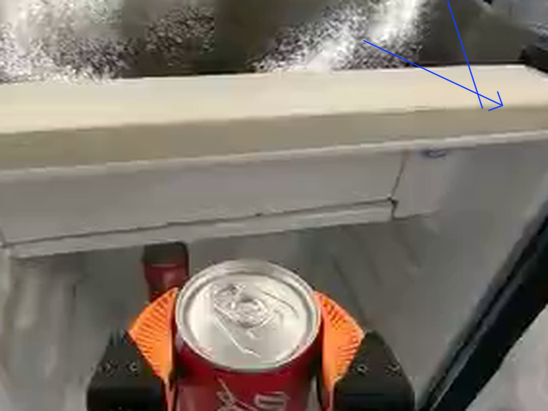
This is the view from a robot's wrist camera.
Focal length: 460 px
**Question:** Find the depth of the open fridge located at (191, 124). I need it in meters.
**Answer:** 0.231 meters

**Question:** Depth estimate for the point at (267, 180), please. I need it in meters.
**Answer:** 0.374 meters

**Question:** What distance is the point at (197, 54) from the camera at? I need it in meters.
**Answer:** 0.291 meters

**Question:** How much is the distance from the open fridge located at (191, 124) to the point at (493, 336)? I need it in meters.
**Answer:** 0.336 meters

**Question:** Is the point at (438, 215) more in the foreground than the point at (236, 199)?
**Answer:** no

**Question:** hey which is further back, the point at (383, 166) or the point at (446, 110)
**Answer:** the point at (383, 166)

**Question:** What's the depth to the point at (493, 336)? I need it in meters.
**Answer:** 0.411 meters

